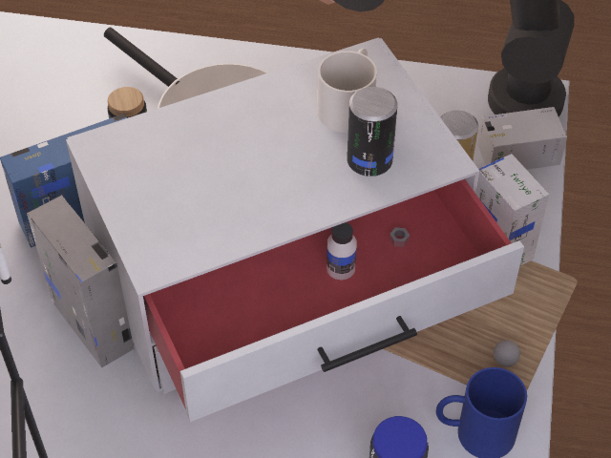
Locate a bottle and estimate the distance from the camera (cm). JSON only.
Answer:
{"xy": [341, 252], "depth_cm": 169.8}

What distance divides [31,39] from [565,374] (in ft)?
4.86

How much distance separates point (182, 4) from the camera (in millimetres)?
3718

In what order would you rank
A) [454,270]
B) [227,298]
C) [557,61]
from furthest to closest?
[557,61] > [227,298] > [454,270]

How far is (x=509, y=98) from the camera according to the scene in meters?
2.12

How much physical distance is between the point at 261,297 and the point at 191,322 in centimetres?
10.8

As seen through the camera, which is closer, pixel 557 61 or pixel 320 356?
pixel 320 356

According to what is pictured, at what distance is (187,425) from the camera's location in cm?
174.7

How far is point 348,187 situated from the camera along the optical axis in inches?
67.03

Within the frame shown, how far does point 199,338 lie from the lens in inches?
66.30

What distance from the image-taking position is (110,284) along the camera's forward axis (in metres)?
1.68

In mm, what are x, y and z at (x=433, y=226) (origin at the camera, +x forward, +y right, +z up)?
(1810, 194, 4)

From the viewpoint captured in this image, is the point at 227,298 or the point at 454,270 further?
the point at 227,298

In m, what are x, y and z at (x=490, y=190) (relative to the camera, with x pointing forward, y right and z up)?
(1.830, 0.282, 0.059)

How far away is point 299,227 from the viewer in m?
1.66

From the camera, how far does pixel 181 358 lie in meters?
1.66

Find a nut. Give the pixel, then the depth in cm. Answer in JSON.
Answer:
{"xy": [401, 233], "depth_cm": 179.3}

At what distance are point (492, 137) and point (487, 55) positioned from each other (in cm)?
162.5

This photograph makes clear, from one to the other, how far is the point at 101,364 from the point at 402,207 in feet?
1.68
